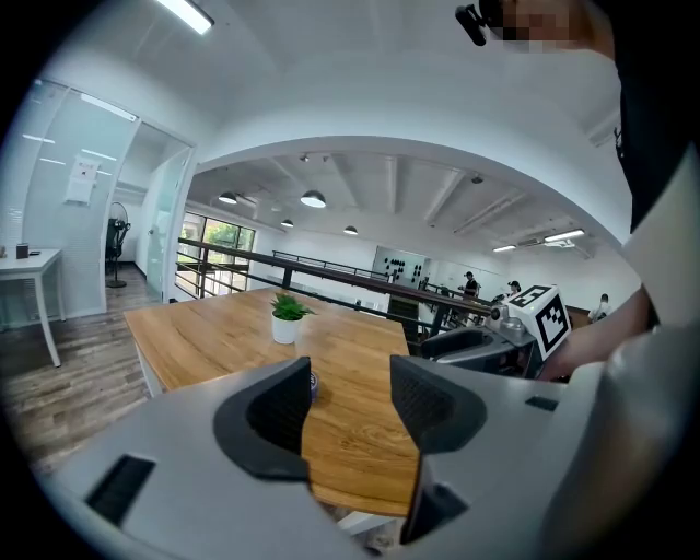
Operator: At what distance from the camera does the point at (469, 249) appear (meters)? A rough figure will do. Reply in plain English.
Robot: As far as I can tell, the point at (469, 249) is 5.4 m from the camera.
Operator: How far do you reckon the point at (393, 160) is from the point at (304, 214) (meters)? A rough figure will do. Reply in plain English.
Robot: The Euclidean distance from the point at (393, 160) to the point at (304, 214) measures 4.7 m.
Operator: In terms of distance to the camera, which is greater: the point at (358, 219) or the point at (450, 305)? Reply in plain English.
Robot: Of the two, the point at (358, 219) and the point at (450, 305), the farther is the point at (358, 219).
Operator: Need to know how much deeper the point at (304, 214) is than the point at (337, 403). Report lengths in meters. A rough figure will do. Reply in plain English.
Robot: Relative to the point at (337, 403), the point at (304, 214) is further back by 6.5 m.
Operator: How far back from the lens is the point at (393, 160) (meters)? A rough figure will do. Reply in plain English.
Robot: In this image, the depth of the point at (393, 160) is roughly 3.2 m.
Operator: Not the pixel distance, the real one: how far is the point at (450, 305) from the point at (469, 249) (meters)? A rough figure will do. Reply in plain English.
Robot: From the point at (450, 305) to the point at (469, 249) it is 5.8 m.
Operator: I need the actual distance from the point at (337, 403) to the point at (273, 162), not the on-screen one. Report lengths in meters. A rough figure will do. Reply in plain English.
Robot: The straight-line distance between the point at (337, 403) and the point at (273, 162) is 5.0 m.
